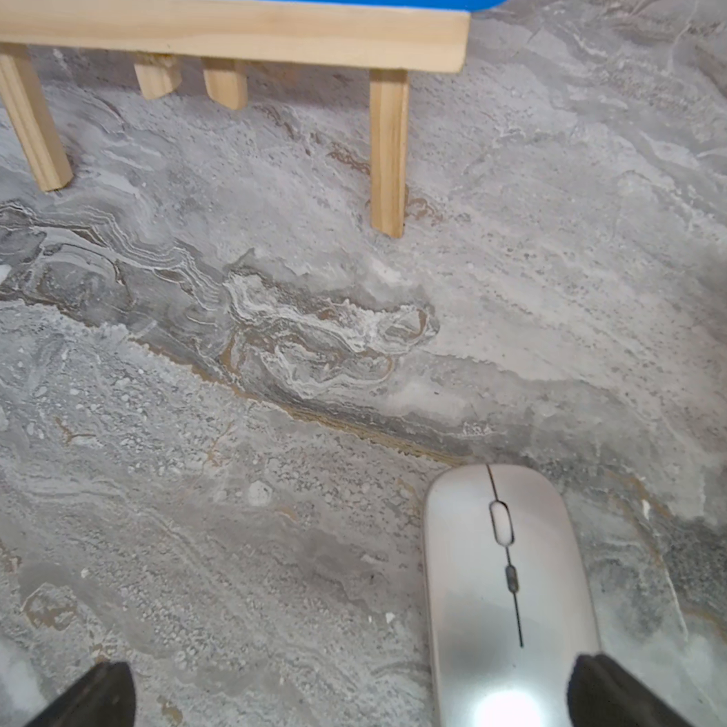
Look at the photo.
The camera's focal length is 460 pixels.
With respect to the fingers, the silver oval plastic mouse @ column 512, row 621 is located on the right.
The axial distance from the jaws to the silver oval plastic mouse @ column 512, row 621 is 4.5 cm.
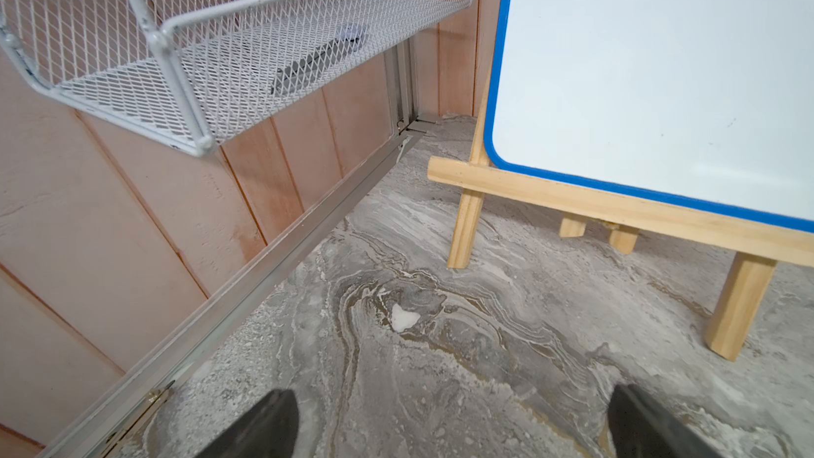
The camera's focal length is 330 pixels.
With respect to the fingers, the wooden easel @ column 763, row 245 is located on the right.
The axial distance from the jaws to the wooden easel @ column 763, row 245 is 7.4 cm.
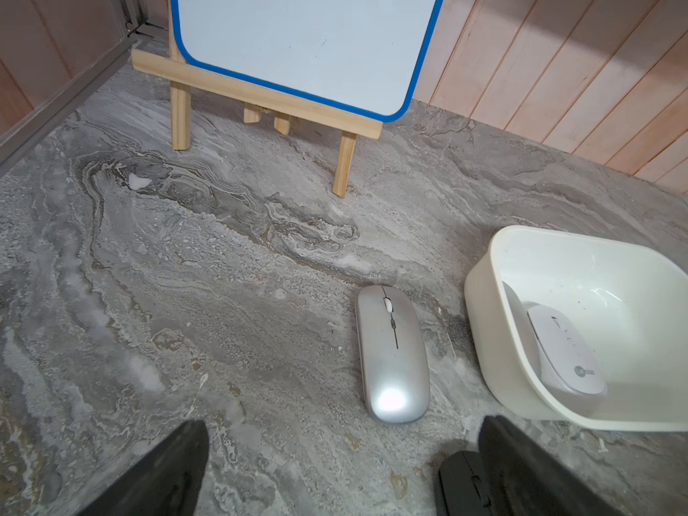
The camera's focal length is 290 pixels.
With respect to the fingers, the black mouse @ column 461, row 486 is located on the right.
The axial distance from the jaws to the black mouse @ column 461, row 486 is 5.1 cm.
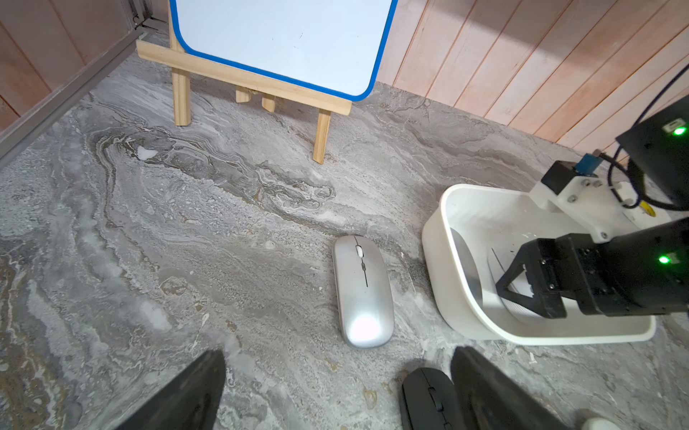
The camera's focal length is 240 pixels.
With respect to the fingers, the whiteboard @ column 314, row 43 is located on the left.
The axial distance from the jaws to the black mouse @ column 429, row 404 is 5.3 cm.
